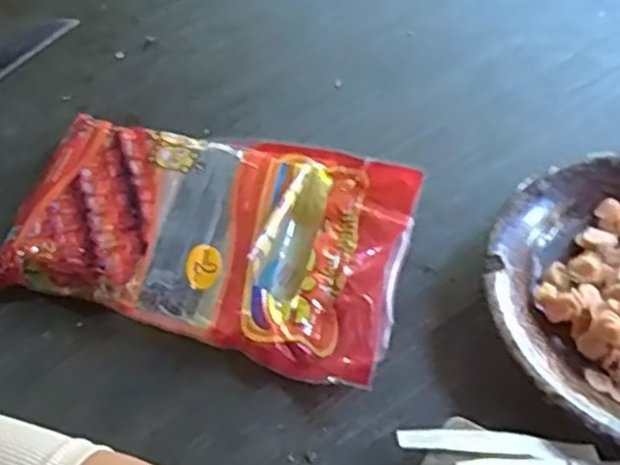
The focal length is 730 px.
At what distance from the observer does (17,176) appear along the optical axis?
48.9cm

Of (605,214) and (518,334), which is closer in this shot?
(518,334)

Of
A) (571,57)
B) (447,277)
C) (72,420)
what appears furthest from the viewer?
(571,57)

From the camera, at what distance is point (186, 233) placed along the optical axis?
0.44 meters

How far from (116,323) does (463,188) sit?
23.5 centimetres

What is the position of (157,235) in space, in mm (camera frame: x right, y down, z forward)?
(-92, 2, 435)

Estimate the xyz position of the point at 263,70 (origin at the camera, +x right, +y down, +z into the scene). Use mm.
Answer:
(-35, -118, 535)

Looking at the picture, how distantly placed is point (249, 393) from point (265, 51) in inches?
10.37

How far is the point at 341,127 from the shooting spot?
0.52 meters

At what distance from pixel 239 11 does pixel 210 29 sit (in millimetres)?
29

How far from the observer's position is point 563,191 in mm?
461

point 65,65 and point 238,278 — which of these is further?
point 65,65

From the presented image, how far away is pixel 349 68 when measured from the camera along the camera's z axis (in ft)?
1.78

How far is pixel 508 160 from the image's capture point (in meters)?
0.50

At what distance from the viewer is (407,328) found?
1.410ft

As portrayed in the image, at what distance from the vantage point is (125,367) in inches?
16.21

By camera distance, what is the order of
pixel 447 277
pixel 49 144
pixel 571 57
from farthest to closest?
pixel 571 57 → pixel 49 144 → pixel 447 277

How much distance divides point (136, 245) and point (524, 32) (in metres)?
0.34

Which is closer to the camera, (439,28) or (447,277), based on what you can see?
(447,277)

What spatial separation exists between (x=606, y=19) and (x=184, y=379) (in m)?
0.41

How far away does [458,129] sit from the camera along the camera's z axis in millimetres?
518

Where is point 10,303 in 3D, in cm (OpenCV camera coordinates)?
(-18.2, 4.4, 42.6)

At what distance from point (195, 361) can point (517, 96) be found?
0.29 m
